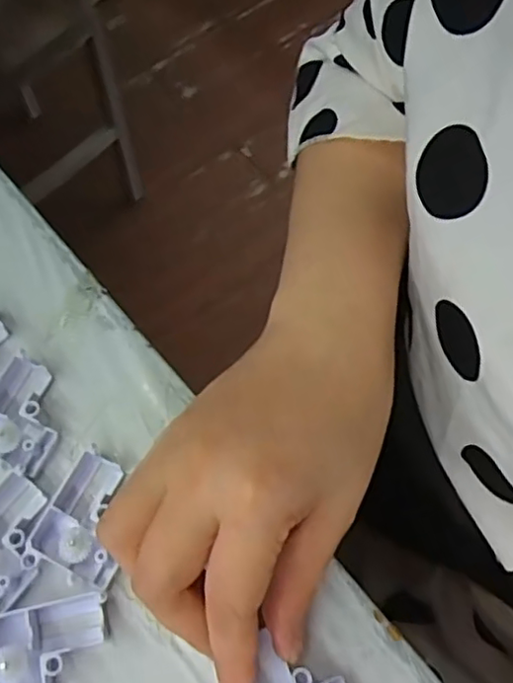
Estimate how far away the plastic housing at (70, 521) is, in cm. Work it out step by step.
Edge pixels: (118, 465), (60, 566)
Real size ≈ 4.7 cm
Size in pixels = √((118 - 60)² + (566 - 465)²) = 116 px
Focal length ≈ 620 px
Depth = focal length · real size / size in pixels = 620 · 4.7 / 116 = 25.1 cm
